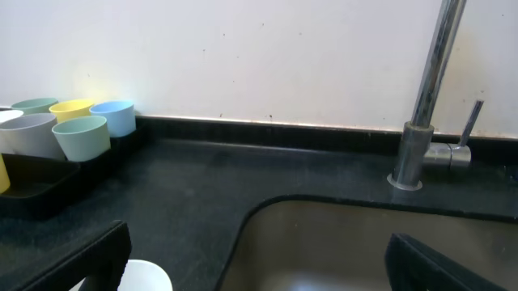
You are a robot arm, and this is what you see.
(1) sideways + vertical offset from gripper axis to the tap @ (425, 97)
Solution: It's 20.7 centimeters to the right and 2.5 centimeters down in the gripper's frame.
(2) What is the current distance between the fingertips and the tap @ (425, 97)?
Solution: It's 33.2 centimeters.
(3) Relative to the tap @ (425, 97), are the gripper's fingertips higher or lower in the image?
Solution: The gripper's fingertips are lower in the image.
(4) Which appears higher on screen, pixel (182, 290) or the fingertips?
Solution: The fingertips are higher in the image.
